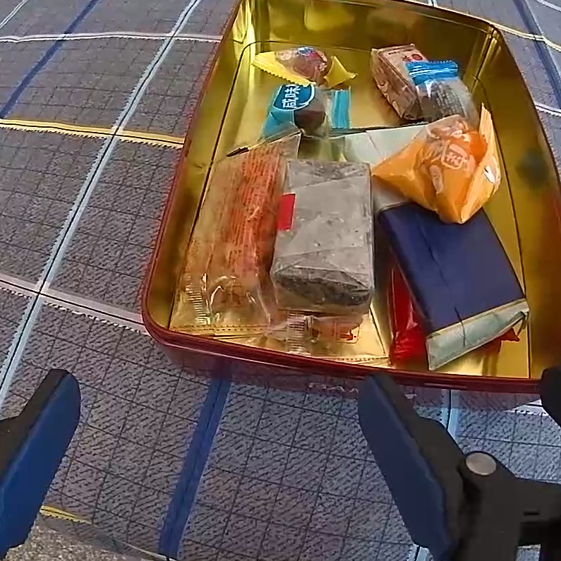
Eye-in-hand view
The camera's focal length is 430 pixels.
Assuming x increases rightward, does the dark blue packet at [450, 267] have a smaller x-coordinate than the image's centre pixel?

no

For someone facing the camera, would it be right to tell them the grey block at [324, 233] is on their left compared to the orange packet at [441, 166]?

no

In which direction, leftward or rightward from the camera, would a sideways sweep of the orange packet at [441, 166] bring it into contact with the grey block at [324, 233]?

leftward

